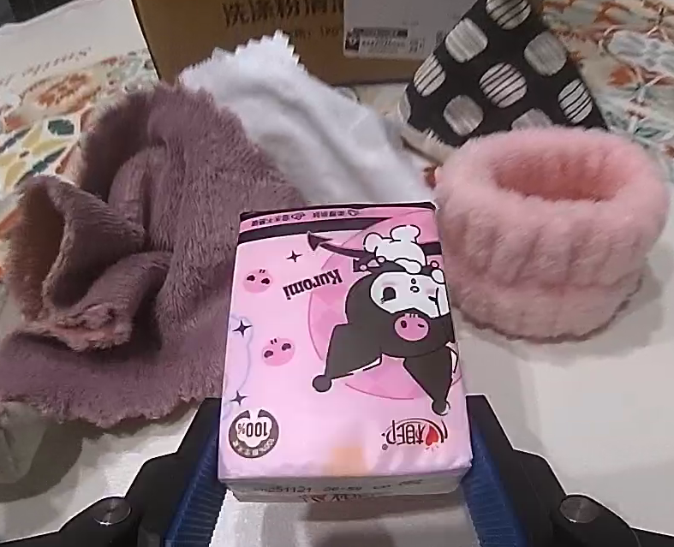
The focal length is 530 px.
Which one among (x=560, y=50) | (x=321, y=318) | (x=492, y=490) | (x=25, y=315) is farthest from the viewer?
(x=560, y=50)

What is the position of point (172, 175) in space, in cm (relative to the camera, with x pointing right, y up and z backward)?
(-6.1, 3.6, -18.6)

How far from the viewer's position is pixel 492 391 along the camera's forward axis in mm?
157

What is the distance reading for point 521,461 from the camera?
8.7cm

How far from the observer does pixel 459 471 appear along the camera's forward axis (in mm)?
91

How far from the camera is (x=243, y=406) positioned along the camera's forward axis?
3.90 inches

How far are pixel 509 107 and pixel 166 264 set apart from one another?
14.8cm

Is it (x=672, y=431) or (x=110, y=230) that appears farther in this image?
(x=110, y=230)

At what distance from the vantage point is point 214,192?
0.576 feet

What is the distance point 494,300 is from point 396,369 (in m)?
0.07

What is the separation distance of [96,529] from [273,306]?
0.06m

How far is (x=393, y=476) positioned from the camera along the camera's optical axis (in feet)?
0.30

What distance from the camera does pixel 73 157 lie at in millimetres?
287

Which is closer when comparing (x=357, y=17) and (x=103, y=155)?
(x=103, y=155)

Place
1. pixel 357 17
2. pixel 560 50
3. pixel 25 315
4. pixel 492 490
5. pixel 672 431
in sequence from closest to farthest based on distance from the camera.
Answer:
pixel 492 490, pixel 672 431, pixel 25 315, pixel 560 50, pixel 357 17

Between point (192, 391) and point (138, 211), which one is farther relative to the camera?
point (138, 211)

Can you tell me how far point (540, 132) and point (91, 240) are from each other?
154 millimetres

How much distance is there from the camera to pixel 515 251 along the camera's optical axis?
142mm

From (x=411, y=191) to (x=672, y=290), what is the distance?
11.3 cm

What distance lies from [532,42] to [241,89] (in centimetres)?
11.6

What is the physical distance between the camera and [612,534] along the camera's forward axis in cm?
6.6

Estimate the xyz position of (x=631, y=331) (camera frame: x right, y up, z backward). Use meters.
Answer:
(0.103, -0.021, -0.164)

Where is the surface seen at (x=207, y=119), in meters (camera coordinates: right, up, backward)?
(-0.045, 0.054, -0.175)
